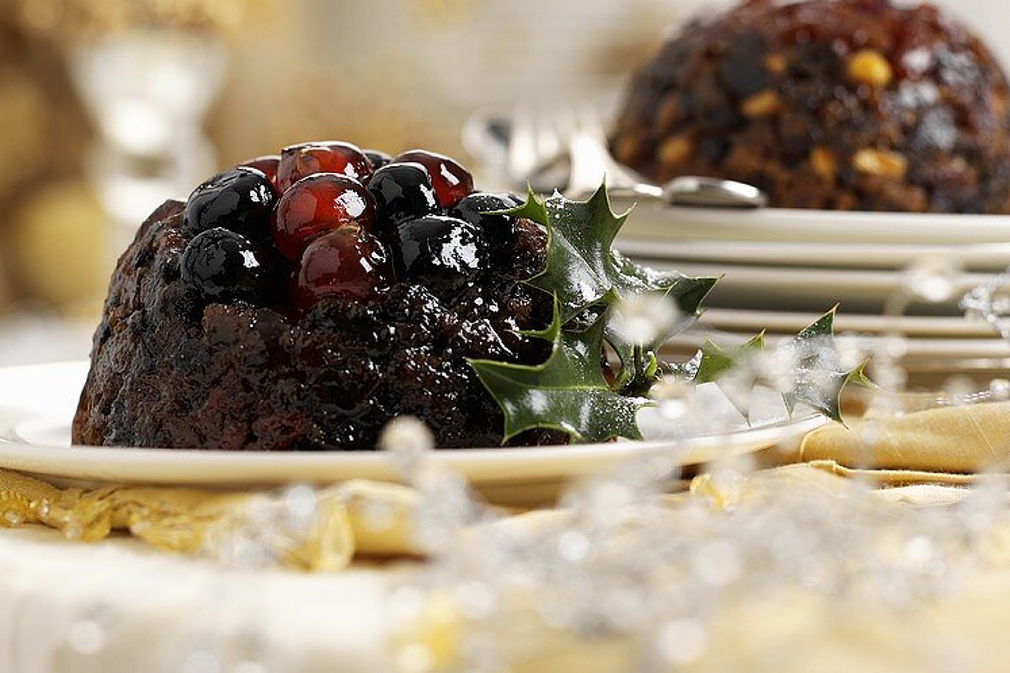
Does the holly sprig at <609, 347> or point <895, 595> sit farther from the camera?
the holly sprig at <609, 347>
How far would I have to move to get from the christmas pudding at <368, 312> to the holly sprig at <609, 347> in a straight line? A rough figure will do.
approximately 8 cm
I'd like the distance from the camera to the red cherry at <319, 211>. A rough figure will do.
approximately 54 cm
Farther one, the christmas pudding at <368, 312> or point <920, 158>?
point <920, 158>
